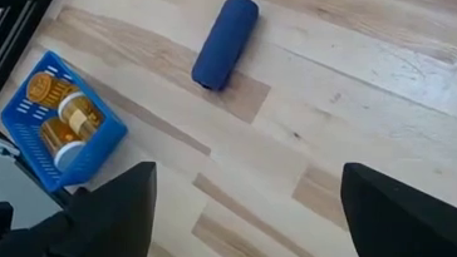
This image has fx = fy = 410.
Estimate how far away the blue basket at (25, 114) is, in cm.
50.1
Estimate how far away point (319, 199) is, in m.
0.386
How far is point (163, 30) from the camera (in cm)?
52.9
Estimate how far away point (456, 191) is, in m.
0.338
